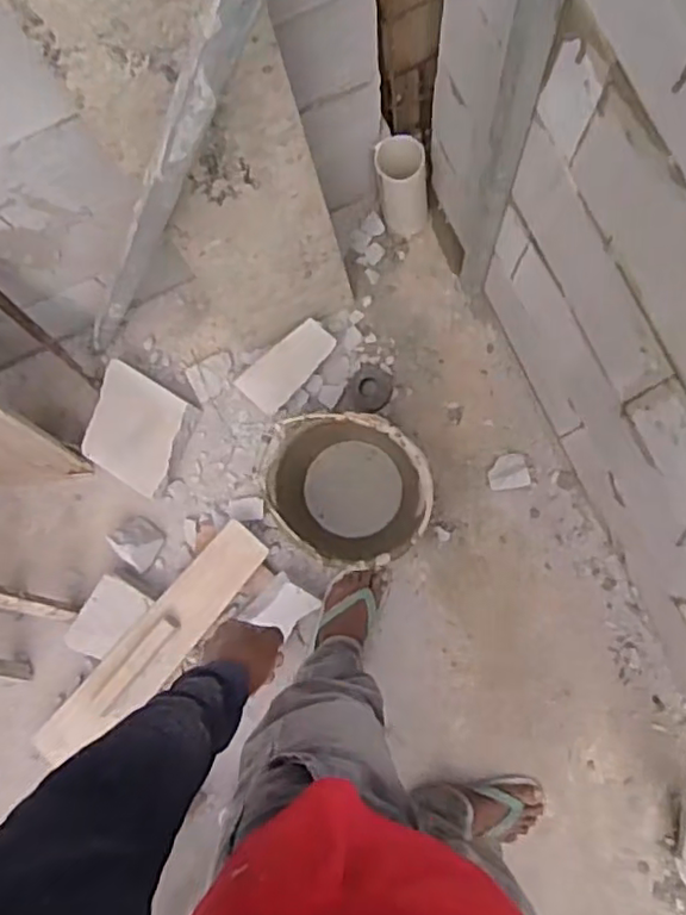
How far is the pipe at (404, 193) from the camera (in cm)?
136.5
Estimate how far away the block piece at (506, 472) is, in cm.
140.8
